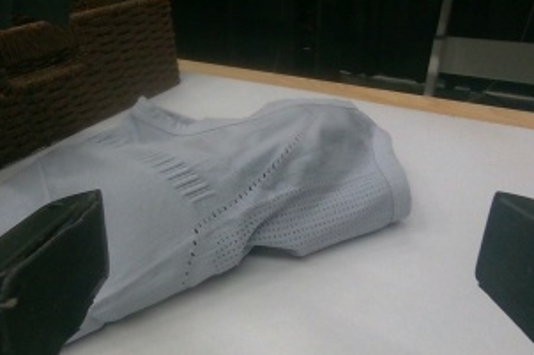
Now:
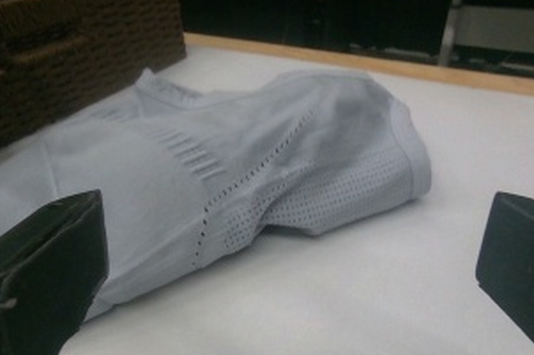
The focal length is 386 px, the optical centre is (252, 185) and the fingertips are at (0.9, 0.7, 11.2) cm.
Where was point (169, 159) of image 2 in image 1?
[162, 182]
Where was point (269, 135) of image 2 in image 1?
[257, 160]
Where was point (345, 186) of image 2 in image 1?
[329, 209]
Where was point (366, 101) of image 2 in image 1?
[350, 129]
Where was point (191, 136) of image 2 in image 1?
[183, 161]
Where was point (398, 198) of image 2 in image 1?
[380, 221]
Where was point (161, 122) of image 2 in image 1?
[155, 147]
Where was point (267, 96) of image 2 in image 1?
[256, 123]
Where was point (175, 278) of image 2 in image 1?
[166, 297]
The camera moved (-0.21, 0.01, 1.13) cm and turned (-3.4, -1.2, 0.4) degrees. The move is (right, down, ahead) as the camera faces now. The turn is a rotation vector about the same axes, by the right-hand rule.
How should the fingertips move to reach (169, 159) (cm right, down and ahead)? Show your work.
Match in image 1: (162, 182)
Lens distortion: small
Corrected for the turn = (162, 182) rotated by (3.4, 1.2, -0.4) degrees = (170, 160)
Parallax in x = 170 - 169 = 1 px, too small to triangulate
Depth ~ 20.5 cm
Right of the camera = (x - centre x) * depth / focal length = (169 - 252) * 20.5 / 386 = -4.4 cm
Down from the camera = (y - centre y) * depth / focal length = (159 - 185) * 20.5 / 386 = -1.4 cm
Offset = (right, down, depth) - fingertips = (-4.4, -1.4, 20.5) - (0.9, 0.7, 11.2) = (-5.3, -2.1, 9.3) cm
Would the fingertips close on that exact spot? no
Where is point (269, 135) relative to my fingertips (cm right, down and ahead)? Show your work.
Match in image 1: (257, 160)
Lens distortion: small
Corrected for the turn = (257, 160) rotated by (3.4, 1.2, -0.4) degrees = (265, 137)
Parallax in x = 265 - 269 = -4 px, too small to triangulate
Depth ~ 21.9 cm
Right of the camera = (x - centre x) * depth / focal length = (269 - 252) * 21.9 / 386 = 1.0 cm
Down from the camera = (y - centre y) * depth / focal length = (135 - 185) * 21.9 / 386 = -2.8 cm
Offset = (right, down, depth) - fingertips = (1.0, -2.8, 21.9) - (0.9, 0.7, 11.2) = (0.1, -3.5, 10.7) cm
Would the fingertips close on that exact spot? no
